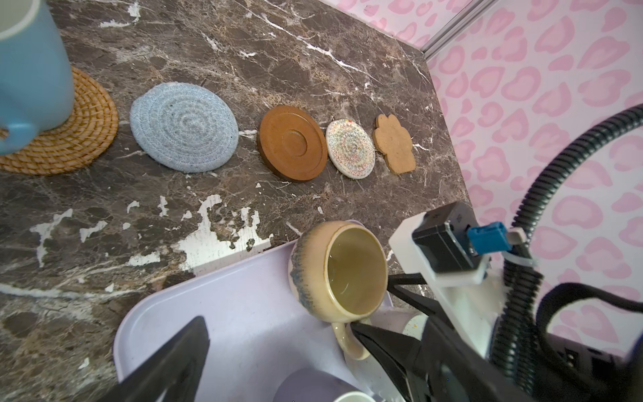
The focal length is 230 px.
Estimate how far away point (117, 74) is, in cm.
23.9
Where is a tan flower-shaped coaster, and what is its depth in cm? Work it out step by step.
Pixel: (391, 137)
Opposite edges: (377, 117), (411, 170)
Span in pixels = √((411 − 377)² + (170 − 117)²) = 63 px
Actual span ≈ 12.5 cm
Distance = focal length × actual span ÷ span in pixels = 230 × 12.5 ÷ 63 = 45.6 cm
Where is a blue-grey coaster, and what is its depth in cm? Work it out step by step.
Pixel: (182, 120)
Opposite edges: (165, 165), (202, 87)
Span in pixels = √((202 − 165)² + (165 − 87)²) = 86 px
Actual span ≈ 10.3 cm
Distance = focal length × actual span ÷ span in pixels = 230 × 10.3 ÷ 86 = 27.5 cm
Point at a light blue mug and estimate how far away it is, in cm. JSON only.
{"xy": [48, 77], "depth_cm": 15.3}
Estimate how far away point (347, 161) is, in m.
0.376
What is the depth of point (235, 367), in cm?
22.6
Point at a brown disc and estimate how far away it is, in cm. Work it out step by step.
Pixel: (291, 141)
Opposite edges: (272, 109), (310, 179)
Span in pixels = √((310 − 272)² + (179 − 109)²) = 80 px
Actual span ≈ 10.7 cm
Distance = focal length × actual span ÷ span in pixels = 230 × 10.7 ÷ 80 = 30.8 cm
